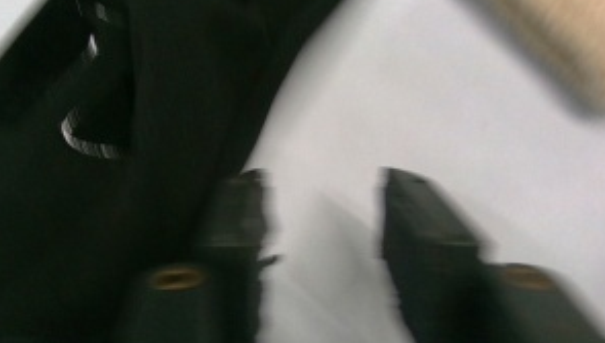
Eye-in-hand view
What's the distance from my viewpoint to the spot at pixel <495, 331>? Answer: approx. 62 millimetres
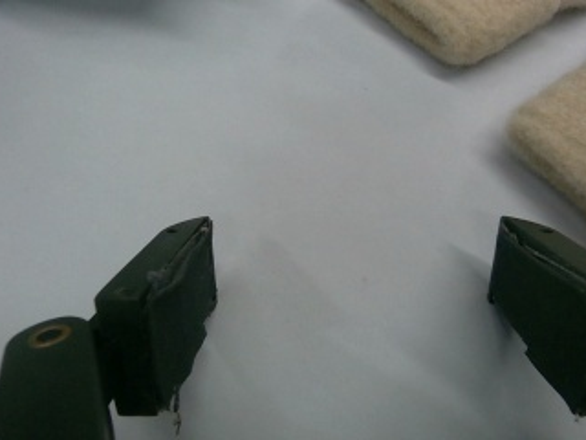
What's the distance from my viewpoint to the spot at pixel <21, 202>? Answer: approx. 127 millimetres
